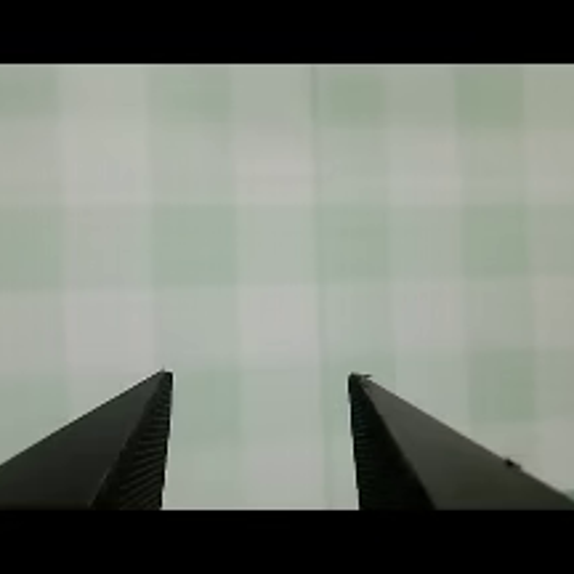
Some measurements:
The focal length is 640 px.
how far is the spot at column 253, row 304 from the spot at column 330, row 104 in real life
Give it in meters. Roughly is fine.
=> 0.11 m
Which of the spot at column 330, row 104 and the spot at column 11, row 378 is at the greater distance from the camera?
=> the spot at column 330, row 104
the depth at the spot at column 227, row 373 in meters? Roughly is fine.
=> 0.30 m
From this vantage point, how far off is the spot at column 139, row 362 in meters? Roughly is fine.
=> 0.29 m
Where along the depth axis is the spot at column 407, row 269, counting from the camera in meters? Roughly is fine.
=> 0.33 m
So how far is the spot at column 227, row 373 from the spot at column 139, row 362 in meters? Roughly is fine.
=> 0.04 m
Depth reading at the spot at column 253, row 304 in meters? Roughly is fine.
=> 0.31 m
